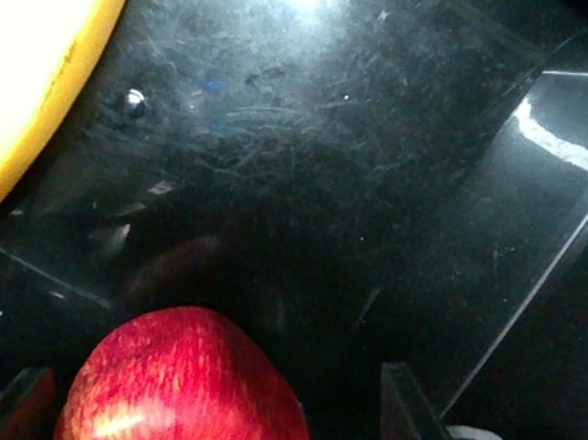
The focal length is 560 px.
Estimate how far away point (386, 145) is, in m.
0.18
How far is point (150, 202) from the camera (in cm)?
17.7
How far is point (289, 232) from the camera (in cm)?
18.1
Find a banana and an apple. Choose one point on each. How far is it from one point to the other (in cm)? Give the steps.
Banana: pixel (5, 69), depth ≈ 13.4 cm
Apple: pixel (180, 416), depth ≈ 12.5 cm
Gap across the image ≈ 9.2 cm
Depth gap = 13.4 - 12.5 = 0.9 cm
Distance = √(gap across the image² + depth gap²) = √(9.2² + 0.9²) = 9.2 cm
